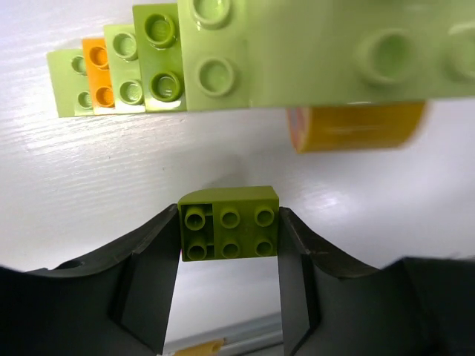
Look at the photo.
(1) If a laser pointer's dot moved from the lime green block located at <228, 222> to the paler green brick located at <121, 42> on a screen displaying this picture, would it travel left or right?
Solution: Left
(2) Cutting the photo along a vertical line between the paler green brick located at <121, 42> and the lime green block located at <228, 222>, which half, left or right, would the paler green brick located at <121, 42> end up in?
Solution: Left
